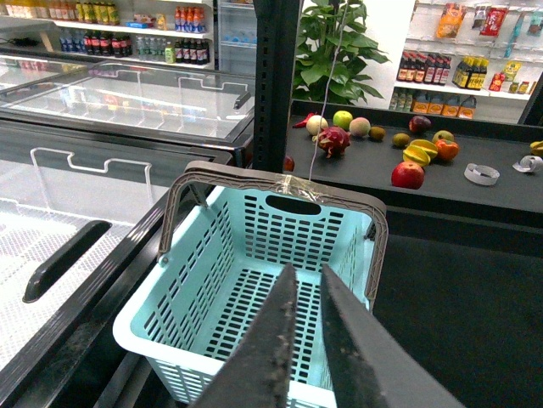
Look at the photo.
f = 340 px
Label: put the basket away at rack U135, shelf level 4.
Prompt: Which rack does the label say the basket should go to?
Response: The basket should go to rack U135.

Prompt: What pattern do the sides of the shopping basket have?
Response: A grid of small openings

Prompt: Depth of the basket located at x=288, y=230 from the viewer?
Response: 69.6 cm

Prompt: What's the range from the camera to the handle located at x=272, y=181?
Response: 41.9 cm

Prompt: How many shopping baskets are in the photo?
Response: One

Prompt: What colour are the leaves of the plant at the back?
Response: Green

